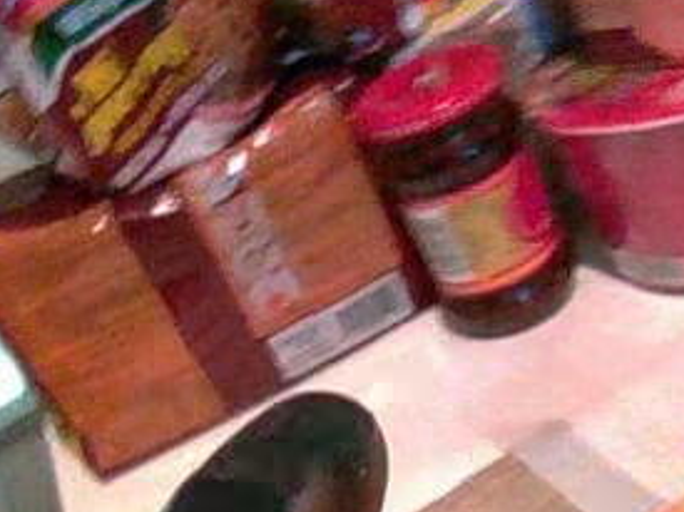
What distance is there between the spot at pixel column 652, row 423 and the spot at pixel column 314, row 155 (meters)? Estimated: 0.166 metres.
What's the distance from my viewpoint to the spot at pixel column 575, row 388 (meters)? 0.367 metres.
Please determine how far apart the spot at pixel column 406, row 53 and the spot at pixel column 162, row 466 are. (in meters) Approximately 0.199 metres.
